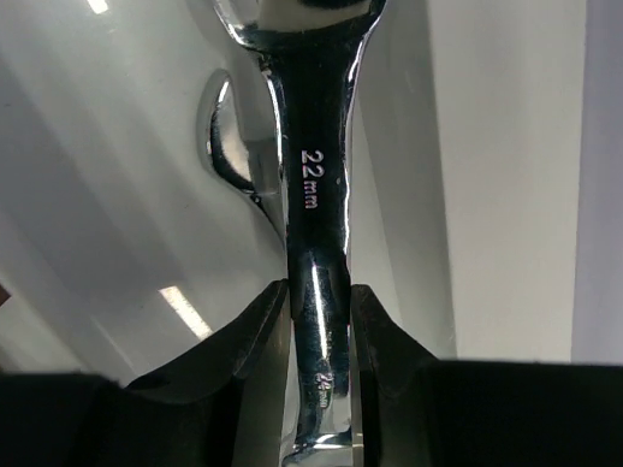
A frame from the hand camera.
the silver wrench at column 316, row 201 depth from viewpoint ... 11.8 centimeters
